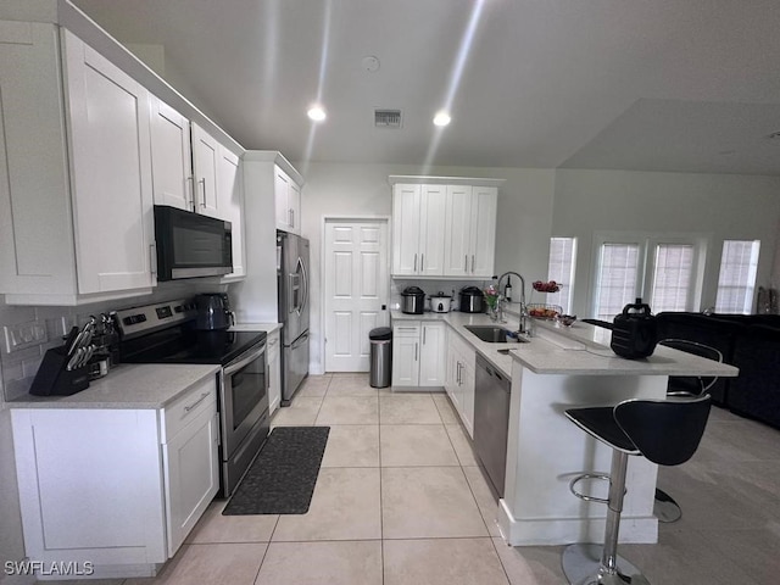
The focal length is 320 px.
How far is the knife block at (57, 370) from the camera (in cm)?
143.8
